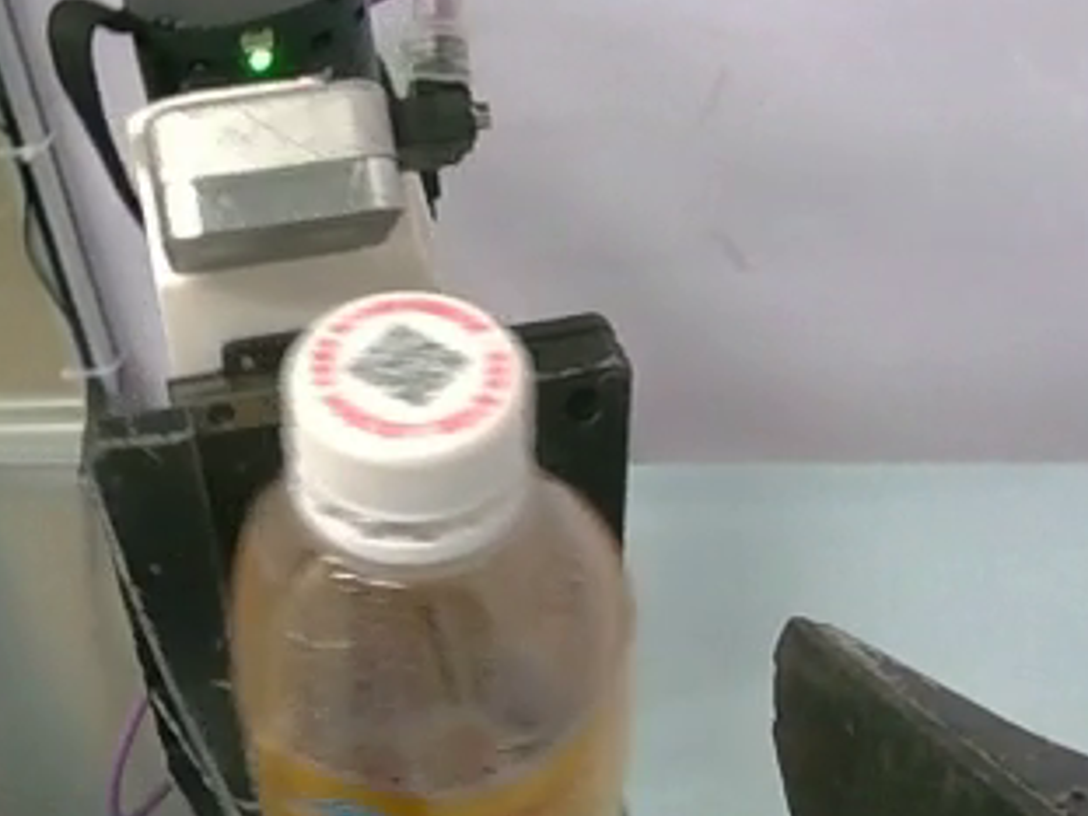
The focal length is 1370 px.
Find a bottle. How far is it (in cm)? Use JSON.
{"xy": [428, 597], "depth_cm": 17.7}
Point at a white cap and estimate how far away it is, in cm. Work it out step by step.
Pixel: (407, 386)
Edge pixels: (402, 296), (413, 565)
Size in pixels = √((413 − 402)² + (565 − 296)²) = 269 px
Actual size ≈ 3.4 cm
Distance from the camera = focal length × actual size ÷ size in pixels = 1370 × 3.4 ÷ 269 = 17.3 cm
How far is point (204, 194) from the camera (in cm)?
23.2
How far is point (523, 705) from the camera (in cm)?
18.7
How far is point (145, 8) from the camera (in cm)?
30.5
